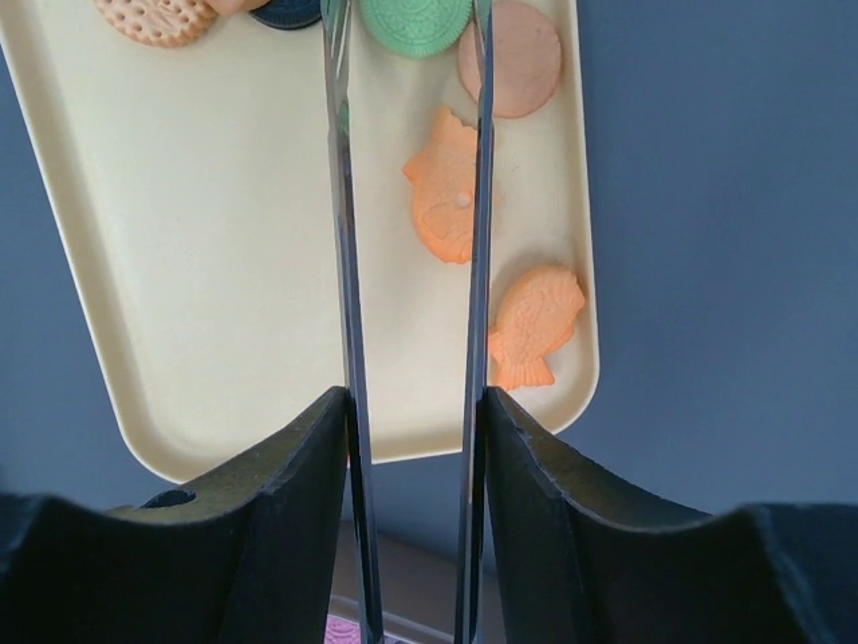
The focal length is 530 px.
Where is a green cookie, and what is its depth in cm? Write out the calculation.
Position in the image: (418, 24)
Edge pixels: (368, 29), (463, 29)
Size in pixels = 463 − 368 = 95 px
True size ≈ 3.6 cm
Depth = focal length × true size ÷ size in pixels = 530 × 3.6 ÷ 95 = 20.1 cm
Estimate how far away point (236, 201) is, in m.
0.226
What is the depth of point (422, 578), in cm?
25.5
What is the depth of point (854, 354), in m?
0.255
